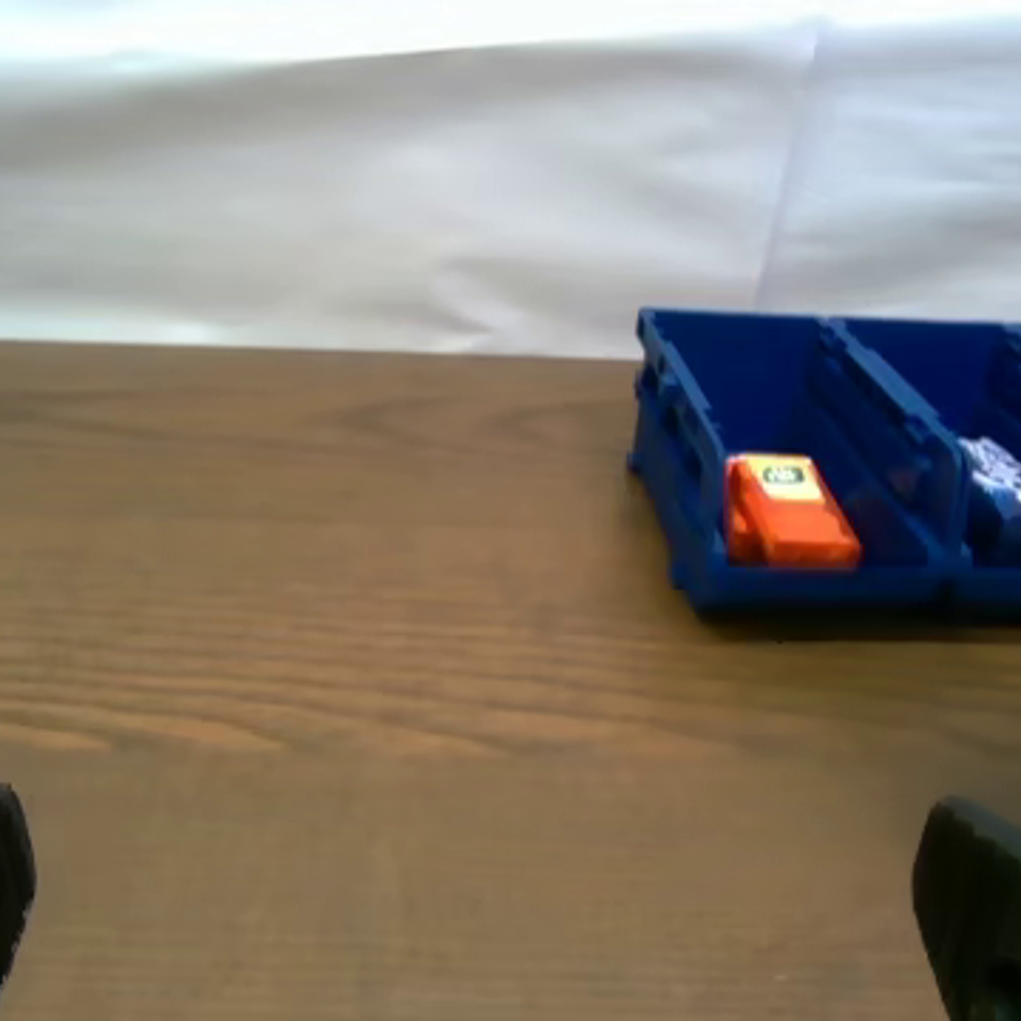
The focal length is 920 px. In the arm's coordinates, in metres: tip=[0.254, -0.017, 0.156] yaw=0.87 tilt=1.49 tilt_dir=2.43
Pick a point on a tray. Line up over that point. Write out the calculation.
Tray: pixel (928, 582)
Where the gripper would land: below the image
Offset right in the image ≈ 0.182 m
Offset up in the image ≈ 0.245 m
Image right, in the arm's axes = (cos(yaw), sin(yaw)) = (cos(0.87), sin(0.87)) = (0.645, 0.764)
Image up, in the arm's axes = (-sin(yaw), cos(yaw)) = (-0.764, 0.645)
Move = offset right × image right + offset up × image up = 0.182 × (0.645, 0.764) + 0.245 × (-0.764, 0.645) = (-0.070, 0.297) m
Goal = tip + move = (0.254, -0.017) + (-0.070, 0.297) = (0.184, 0.280) m
Distance to move = √((-0.070)² + 0.297²) = 0.305 m
Already lined up (within 0.02 m)? 0.305 ≥ 0.02, so no
